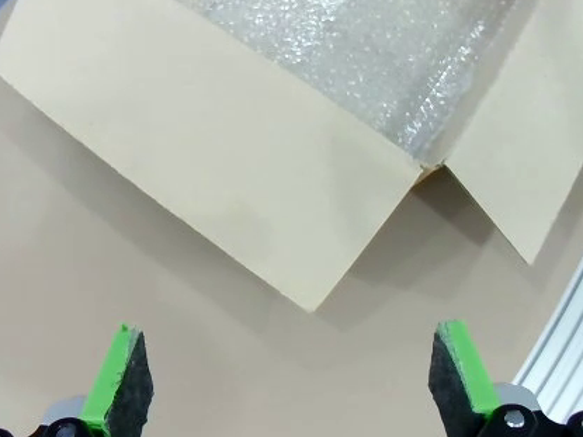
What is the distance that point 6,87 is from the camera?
0.413 m

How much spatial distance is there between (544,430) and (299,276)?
264 millimetres

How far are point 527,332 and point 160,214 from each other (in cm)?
33.2

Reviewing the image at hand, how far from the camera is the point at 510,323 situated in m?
0.410

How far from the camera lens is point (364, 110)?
0.413 metres

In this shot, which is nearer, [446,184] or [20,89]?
[20,89]

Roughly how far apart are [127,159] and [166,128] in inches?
1.60

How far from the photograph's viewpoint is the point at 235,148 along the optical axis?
0.339 metres

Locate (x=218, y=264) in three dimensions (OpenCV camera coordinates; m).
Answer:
(-0.058, 0.037, 0.404)

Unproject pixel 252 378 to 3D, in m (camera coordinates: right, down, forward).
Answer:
(-0.031, 0.128, 0.393)

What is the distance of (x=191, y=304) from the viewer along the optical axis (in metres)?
0.399

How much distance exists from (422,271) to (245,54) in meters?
0.225

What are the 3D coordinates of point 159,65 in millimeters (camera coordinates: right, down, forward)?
(-92, -107, 336)

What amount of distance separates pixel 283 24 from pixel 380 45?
87 millimetres

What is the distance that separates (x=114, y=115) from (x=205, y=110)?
0.241 feet

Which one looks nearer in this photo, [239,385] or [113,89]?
[113,89]

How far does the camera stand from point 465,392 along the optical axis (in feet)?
0.343

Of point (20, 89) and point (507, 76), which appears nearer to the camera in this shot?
point (507, 76)

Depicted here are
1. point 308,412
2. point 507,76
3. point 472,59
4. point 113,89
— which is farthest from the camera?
point 472,59

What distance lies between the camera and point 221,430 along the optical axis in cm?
38.6

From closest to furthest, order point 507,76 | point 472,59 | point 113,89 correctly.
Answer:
point 507,76 → point 113,89 → point 472,59

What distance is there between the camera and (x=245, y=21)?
41.9 centimetres

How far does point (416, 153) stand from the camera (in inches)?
15.63
